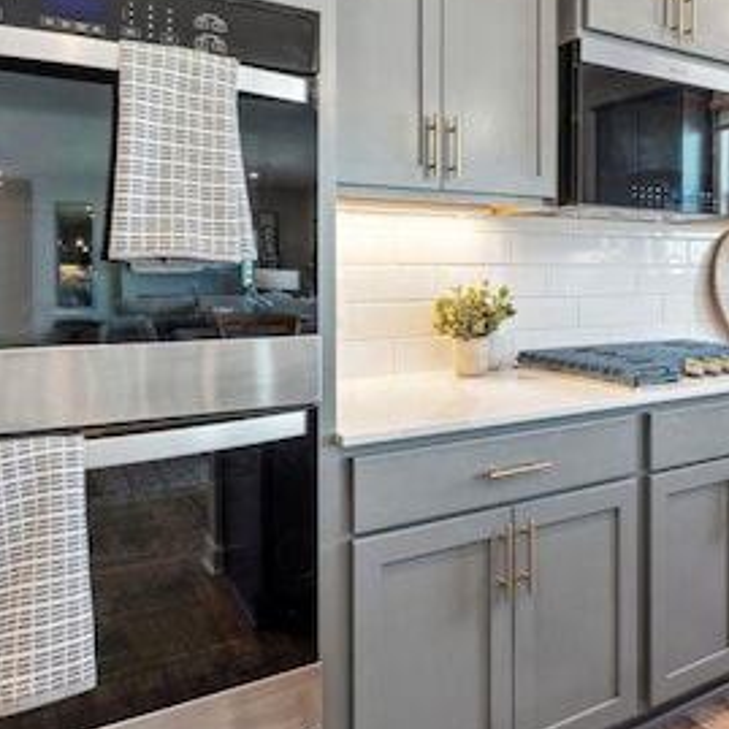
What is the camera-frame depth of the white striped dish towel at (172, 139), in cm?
114.8
